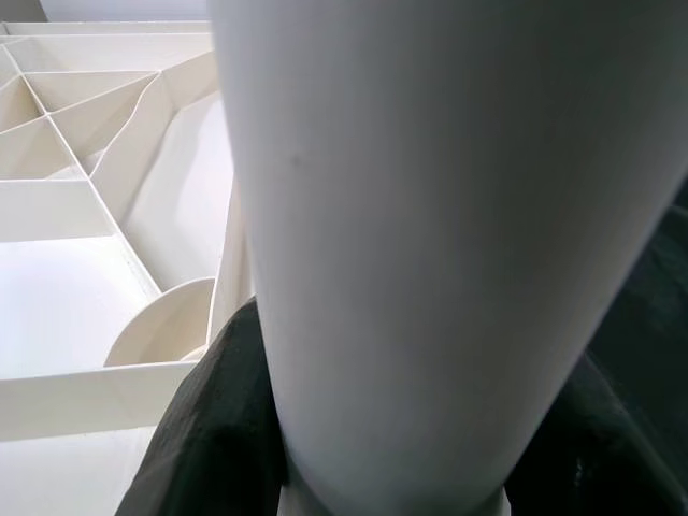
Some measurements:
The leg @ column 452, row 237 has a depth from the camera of 4 cm.
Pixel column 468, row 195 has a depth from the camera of 4 cm.
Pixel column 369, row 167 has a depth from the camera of 4 cm.
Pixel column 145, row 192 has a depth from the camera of 31 cm.
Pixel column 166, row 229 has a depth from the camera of 28 cm.
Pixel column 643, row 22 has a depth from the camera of 4 cm.
